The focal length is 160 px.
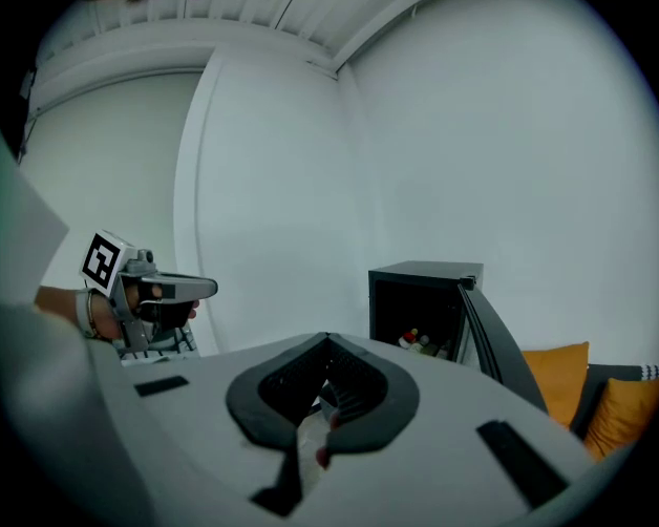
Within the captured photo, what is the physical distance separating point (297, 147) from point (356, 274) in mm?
871

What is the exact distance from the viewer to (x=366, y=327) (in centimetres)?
108.7

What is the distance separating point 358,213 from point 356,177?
0.25 metres

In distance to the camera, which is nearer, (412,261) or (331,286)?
(412,261)

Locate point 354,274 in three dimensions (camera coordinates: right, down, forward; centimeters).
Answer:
(16.2, 7.3, 103.2)

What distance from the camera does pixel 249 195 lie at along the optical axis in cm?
67.1

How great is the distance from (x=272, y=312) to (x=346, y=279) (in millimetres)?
489

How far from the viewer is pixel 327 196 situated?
90.6 cm

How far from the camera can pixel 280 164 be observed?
74.0 centimetres

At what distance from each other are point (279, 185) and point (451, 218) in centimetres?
86.0

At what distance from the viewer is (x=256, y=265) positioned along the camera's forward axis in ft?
2.33

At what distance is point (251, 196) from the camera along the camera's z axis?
677mm

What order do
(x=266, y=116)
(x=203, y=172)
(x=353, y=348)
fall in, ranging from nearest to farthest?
(x=353, y=348) < (x=203, y=172) < (x=266, y=116)

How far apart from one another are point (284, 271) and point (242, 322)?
32.4 cm

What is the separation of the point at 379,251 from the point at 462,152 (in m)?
0.68

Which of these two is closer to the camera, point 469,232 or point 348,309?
point 469,232

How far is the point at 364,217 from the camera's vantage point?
97.4 cm

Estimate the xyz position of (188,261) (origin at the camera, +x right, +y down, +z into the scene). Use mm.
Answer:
(-597, -2, 540)

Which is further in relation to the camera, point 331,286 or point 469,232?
point 331,286

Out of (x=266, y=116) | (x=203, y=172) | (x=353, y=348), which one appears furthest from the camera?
(x=266, y=116)

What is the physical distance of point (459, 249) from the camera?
0.60 metres

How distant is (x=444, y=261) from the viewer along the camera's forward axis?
2.161 ft

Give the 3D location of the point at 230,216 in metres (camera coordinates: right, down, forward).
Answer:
(-0.450, -0.209, 0.632)
